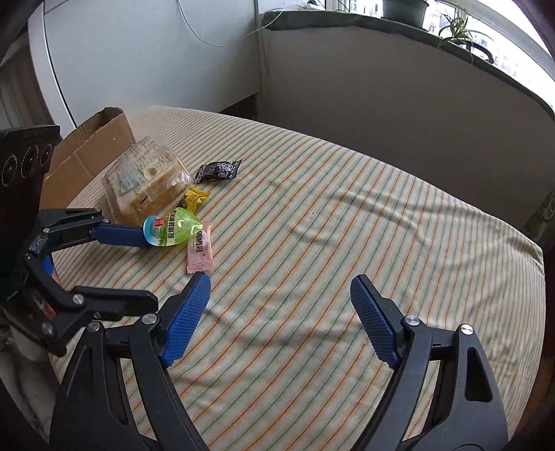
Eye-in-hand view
Of the point at x=198, y=377 and the point at x=392, y=78, the one sitting further away is the point at x=392, y=78.
Comparing how far the point at x=317, y=386 and the point at x=175, y=82 are from the camera, the nearer is the point at x=317, y=386.
As the crow flies, the point at x=317, y=386 to the point at x=175, y=82 is 633 millimeters.
Weighing the point at x=179, y=63 against the point at x=396, y=111 for camera distance, the nearer is the point at x=179, y=63.
The camera is separated from the point at x=137, y=264 by 154 millimeters.
The 3D distance between the point at x=392, y=78 and the point at x=179, y=63 comes to 554 millimeters.
